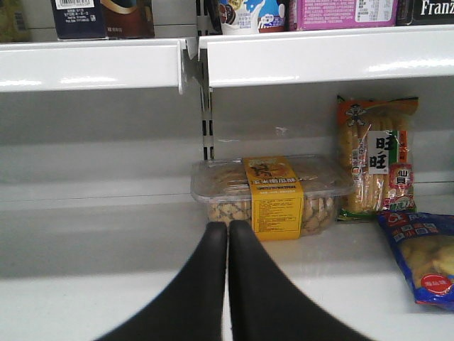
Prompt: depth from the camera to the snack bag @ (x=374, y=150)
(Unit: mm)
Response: about 567mm

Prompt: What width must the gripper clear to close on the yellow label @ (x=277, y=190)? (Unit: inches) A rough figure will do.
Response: about 3in

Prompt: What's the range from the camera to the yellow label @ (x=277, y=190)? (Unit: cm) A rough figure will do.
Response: about 49cm

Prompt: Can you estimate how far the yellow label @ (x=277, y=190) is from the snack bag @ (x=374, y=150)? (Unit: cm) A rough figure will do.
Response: about 19cm

